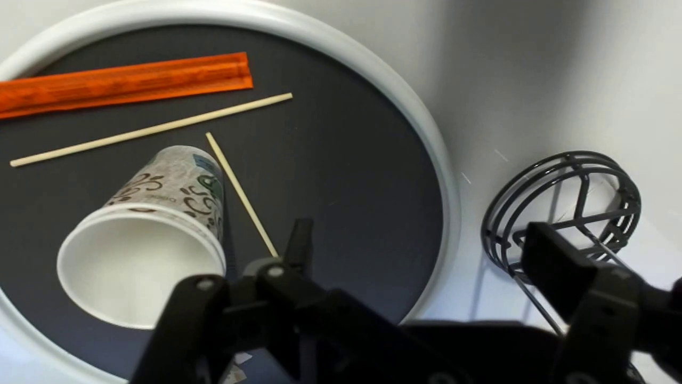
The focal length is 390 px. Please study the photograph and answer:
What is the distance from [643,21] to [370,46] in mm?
232

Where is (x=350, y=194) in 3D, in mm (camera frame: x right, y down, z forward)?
(6, 1, 363)

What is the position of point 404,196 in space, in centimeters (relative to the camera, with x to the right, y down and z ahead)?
(5.8, 0.2, 37.3)

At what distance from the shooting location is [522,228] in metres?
0.420

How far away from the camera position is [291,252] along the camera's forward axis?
0.130m

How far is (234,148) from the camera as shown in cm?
32.2

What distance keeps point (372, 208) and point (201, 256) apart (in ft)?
0.567

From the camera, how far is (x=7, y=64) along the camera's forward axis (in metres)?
0.268

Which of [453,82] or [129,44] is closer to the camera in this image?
[129,44]

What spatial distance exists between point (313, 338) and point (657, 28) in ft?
1.316

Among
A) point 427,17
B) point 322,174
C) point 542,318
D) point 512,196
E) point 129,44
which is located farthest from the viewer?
point 542,318

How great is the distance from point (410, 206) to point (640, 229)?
28.1 cm

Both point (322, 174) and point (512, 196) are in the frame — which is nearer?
point (322, 174)

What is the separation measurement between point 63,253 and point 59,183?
131 mm

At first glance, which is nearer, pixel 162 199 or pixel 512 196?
pixel 162 199

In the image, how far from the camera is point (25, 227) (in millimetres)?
330

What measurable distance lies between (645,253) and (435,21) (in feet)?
1.270

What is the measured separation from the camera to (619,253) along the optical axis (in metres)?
0.460

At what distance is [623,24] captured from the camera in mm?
326

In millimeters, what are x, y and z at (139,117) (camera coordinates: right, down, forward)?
(-156, -58, 298)

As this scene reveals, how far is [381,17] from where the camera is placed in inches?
11.78

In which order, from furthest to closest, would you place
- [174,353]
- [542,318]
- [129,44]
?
[542,318] > [129,44] > [174,353]

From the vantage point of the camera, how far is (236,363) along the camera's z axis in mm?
453
